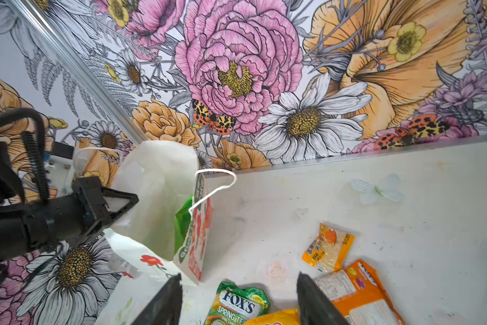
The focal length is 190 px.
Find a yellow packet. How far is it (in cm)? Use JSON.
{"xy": [326, 252], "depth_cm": 40.4}
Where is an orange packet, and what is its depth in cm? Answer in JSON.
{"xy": [353, 287], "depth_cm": 33.3}
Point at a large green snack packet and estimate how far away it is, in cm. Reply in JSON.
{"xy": [239, 304], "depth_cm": 40.4}
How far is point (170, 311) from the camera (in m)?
0.077
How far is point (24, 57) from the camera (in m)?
0.521
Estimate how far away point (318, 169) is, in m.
0.587
